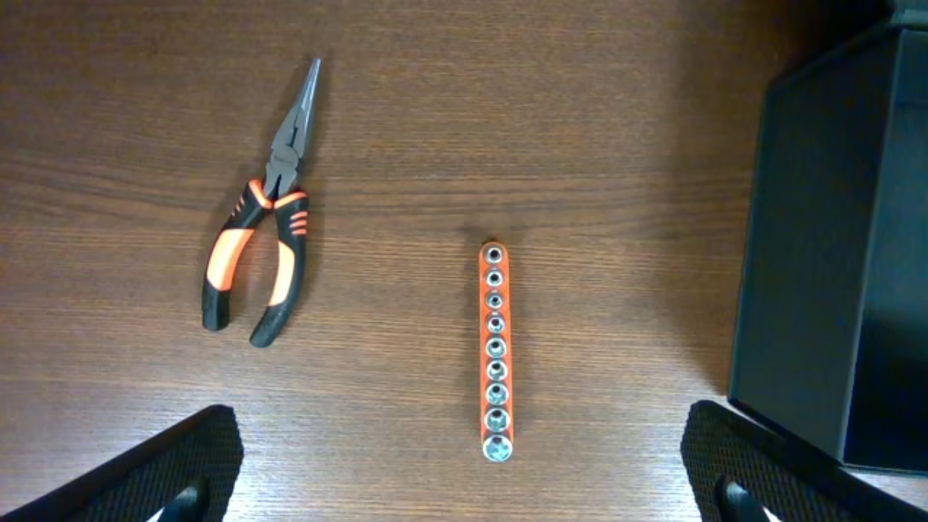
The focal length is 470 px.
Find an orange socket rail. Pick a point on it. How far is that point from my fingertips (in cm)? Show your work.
Where the fingertips would meet: at (460, 428), depth ≈ 9.5 cm
Orange socket rail: at (498, 418), depth ≈ 26.2 cm
Ahead = object depth - fingertip depth = 26.2 - 9.5 = 16.7 cm
Right of the fingertips ≈ 1.9 cm
Down from the fingertips ≈ 5.4 cm
Distance = √(ahead² + right² + down²) = √(16.7² + 1.9² + 5.4²) = 17.7 cm
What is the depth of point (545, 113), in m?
0.269
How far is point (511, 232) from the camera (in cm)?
27.3
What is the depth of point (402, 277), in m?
0.277
